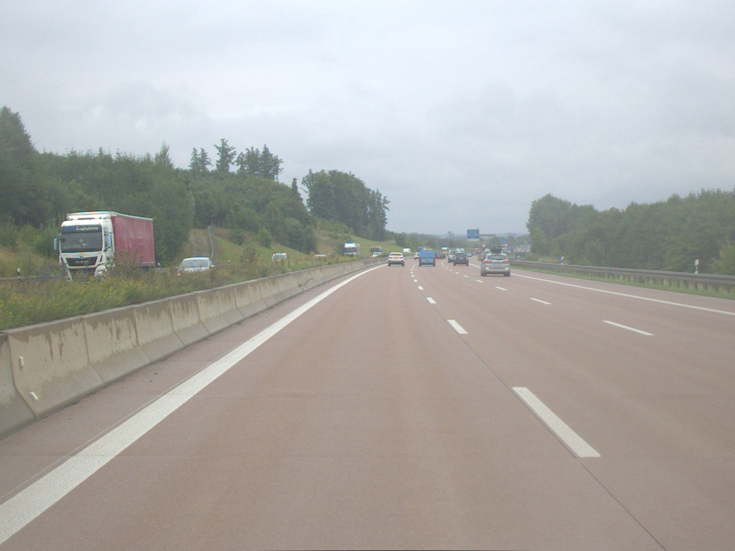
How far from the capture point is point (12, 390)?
13329 mm

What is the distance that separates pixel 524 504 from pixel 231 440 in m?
3.82

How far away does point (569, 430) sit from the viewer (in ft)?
44.3

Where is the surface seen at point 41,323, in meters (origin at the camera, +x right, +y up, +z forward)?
(-3.15, -0.46, 15.25)

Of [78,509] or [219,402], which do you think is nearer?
[78,509]

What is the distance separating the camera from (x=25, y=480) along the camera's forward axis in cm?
1037

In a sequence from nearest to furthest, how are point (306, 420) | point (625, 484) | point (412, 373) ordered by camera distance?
point (625, 484) < point (306, 420) < point (412, 373)

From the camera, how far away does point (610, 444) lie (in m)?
12.5

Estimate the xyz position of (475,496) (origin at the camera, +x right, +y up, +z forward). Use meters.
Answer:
(0.67, -1.36, 9.75)

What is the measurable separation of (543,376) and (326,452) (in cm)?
749

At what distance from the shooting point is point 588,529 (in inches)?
340

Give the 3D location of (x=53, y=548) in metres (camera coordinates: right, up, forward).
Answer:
(-1.61, -1.39, 8.09)

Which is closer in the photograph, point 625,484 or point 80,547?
point 80,547

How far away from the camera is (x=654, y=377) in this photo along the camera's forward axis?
19.1 metres

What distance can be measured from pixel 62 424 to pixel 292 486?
4204 millimetres

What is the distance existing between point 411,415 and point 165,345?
7.56 m

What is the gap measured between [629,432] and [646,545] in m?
5.35

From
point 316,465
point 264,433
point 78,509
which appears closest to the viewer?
point 78,509

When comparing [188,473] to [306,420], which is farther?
[306,420]

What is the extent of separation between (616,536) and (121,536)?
266cm

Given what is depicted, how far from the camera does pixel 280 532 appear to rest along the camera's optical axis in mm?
8579

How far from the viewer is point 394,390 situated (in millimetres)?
17054

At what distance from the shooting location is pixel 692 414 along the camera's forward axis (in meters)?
14.9
